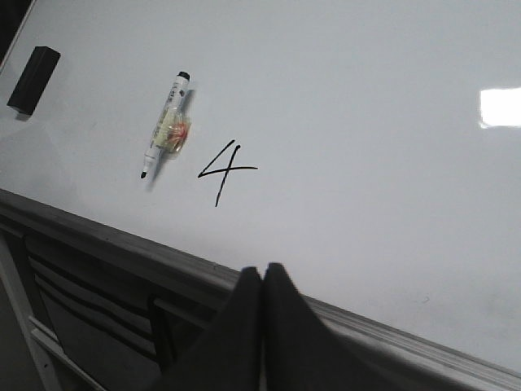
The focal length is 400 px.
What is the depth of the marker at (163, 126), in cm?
45.3
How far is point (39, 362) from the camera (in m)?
1.093
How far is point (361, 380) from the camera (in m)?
0.063
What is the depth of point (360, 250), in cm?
30.3
